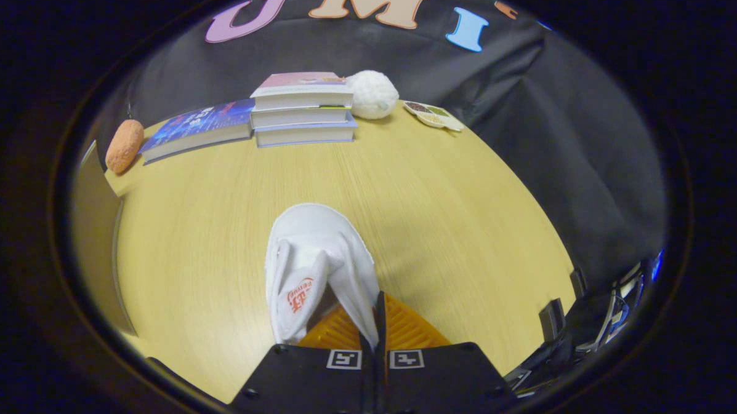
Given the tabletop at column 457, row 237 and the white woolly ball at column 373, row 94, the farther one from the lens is the white woolly ball.
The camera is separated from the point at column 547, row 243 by 264 mm.
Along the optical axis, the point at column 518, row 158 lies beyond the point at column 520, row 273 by 494 mm.
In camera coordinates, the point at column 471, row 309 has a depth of 174 mm.
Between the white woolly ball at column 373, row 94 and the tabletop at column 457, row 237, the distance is 327 mm.
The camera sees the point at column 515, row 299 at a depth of 184 mm.
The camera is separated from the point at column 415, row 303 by 174 mm.
